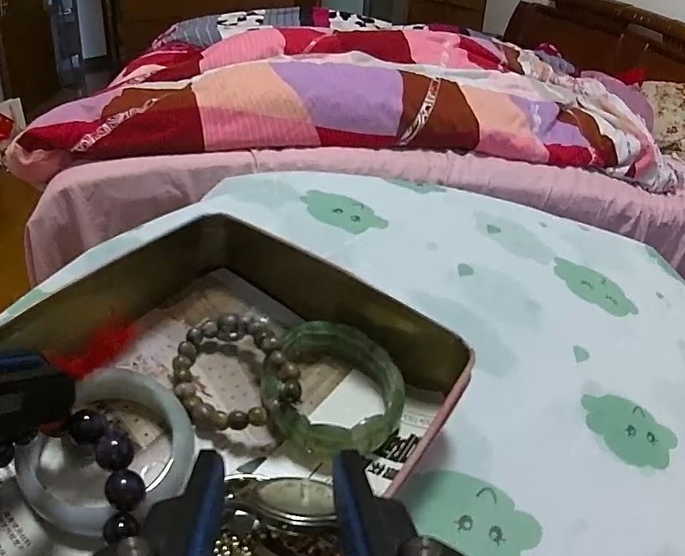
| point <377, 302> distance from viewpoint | 0.19 m |
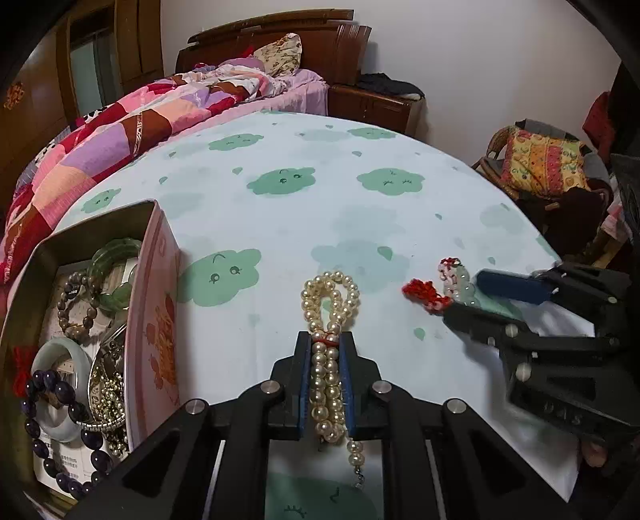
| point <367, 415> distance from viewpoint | 0.07 m |
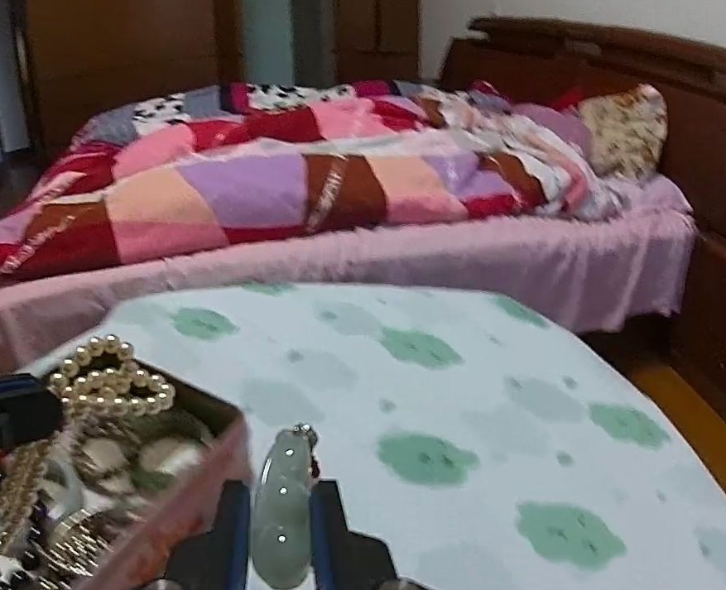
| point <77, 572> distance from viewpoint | 0.20 m |
